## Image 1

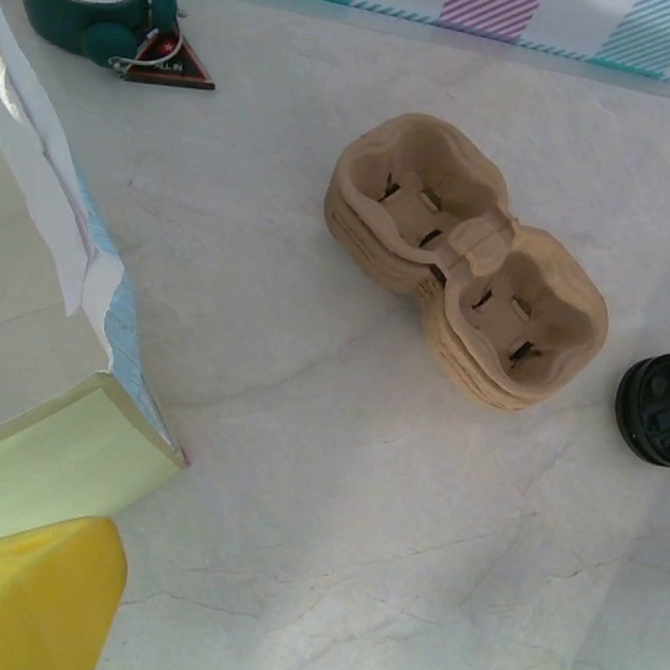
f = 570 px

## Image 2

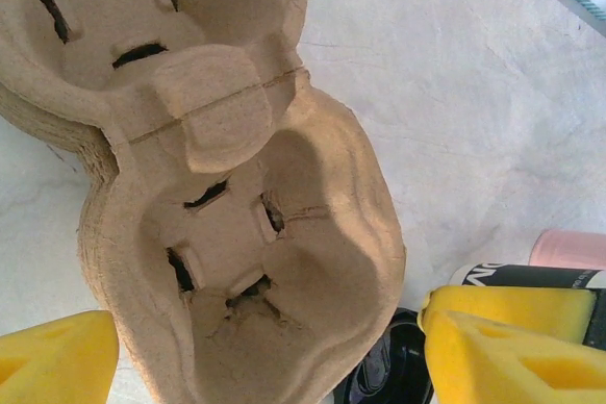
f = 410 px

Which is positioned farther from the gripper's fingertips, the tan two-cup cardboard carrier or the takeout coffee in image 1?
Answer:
takeout coffee
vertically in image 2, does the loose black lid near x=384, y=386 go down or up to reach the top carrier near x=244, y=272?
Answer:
up
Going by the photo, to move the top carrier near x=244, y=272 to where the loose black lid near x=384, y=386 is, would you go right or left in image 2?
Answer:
right
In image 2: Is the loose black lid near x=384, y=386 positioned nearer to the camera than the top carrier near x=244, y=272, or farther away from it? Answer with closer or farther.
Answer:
farther
